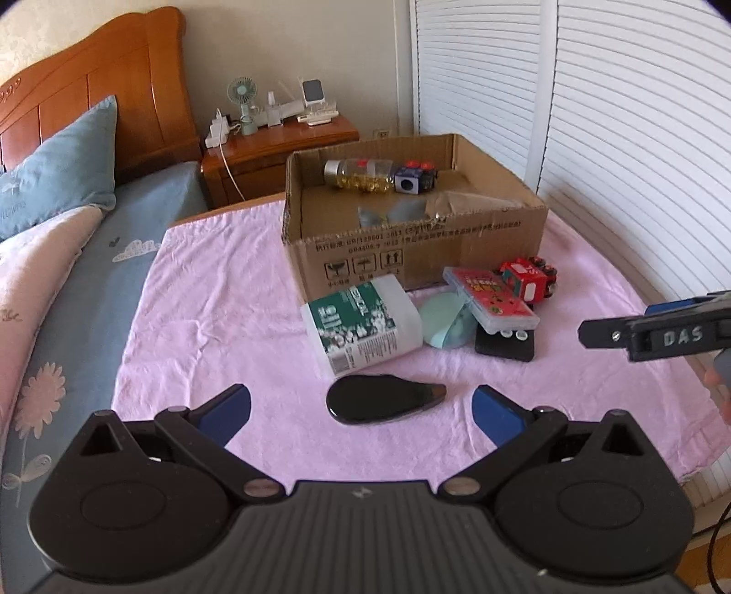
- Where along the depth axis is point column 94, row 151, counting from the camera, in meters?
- Approx. 0.697 m
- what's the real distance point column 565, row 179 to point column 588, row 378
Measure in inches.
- Approx. 19.9 in
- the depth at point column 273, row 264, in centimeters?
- Approx. 37.1 cm
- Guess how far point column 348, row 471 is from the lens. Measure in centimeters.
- Approx. 20.9 cm
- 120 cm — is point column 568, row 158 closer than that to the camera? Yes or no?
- Yes
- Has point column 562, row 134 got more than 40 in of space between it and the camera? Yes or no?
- No
